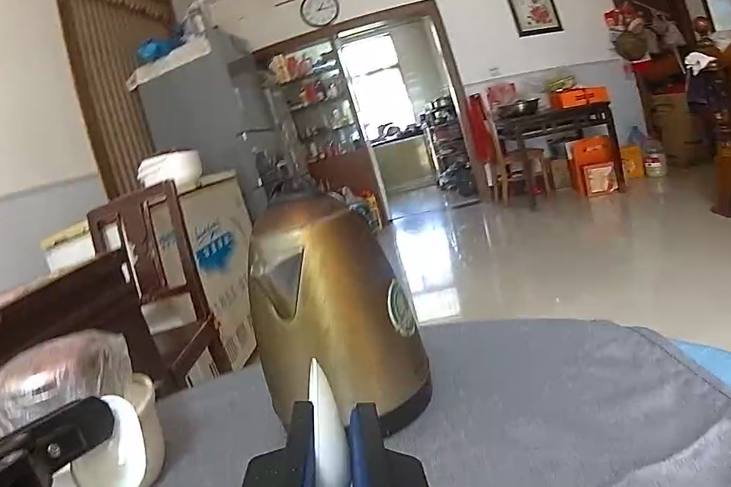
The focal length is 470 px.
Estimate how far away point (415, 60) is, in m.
4.13
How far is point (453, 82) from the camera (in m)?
3.98
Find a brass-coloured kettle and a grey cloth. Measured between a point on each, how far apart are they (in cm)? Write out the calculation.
Brass-coloured kettle: at (327, 298), depth: about 36.9 cm
Grey cloth: at (551, 425), depth: about 33.9 cm
Gap in the image plane: about 20.9 cm
Depth gap = 36.9 - 33.9 = 3.0 cm
Total distance = sqrt(gap in the image plane^2 + depth gap^2) = sqrt(20.9^2 + 3.0^2) = 21.1 cm
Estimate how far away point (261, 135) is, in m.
2.99
